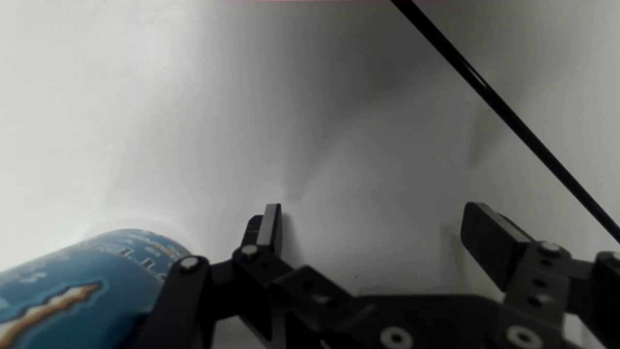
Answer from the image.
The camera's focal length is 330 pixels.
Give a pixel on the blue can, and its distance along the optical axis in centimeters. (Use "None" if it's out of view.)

[112, 276], 12cm

